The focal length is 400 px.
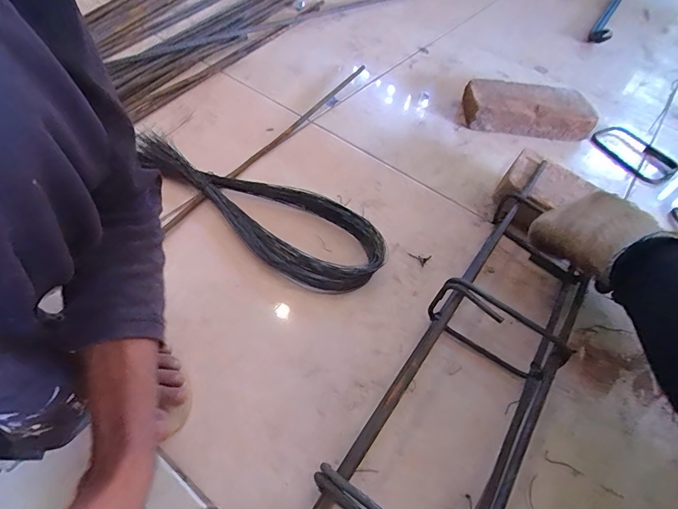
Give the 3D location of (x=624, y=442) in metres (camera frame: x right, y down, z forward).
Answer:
(0.302, 0.199, 0.426)

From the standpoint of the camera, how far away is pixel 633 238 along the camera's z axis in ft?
1.223

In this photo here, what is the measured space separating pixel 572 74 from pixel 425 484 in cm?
86.7

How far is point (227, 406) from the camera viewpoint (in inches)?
16.40

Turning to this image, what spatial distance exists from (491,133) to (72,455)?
0.770 metres

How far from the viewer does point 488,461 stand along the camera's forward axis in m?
0.405

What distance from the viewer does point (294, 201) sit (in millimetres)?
569

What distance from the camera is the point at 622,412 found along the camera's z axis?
446 mm

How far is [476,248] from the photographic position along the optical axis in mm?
577

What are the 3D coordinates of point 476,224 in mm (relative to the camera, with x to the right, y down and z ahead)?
(208, -44, 605)

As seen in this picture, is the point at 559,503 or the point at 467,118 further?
the point at 467,118

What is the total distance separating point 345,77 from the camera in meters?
0.791

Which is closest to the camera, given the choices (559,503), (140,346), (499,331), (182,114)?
(140,346)

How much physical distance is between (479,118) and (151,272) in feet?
2.110

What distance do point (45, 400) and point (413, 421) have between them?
327mm

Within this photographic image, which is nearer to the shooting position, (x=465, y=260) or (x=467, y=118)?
(x=465, y=260)

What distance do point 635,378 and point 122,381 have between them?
53.7 cm

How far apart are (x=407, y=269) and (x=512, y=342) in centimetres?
15.5

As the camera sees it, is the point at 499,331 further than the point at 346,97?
No

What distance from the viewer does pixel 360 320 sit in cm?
49.2

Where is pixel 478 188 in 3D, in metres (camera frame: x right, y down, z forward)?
(0.225, -0.107, 0.649)

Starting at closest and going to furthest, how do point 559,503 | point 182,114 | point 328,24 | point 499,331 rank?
1. point 559,503
2. point 499,331
3. point 182,114
4. point 328,24

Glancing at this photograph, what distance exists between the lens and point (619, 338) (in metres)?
0.507
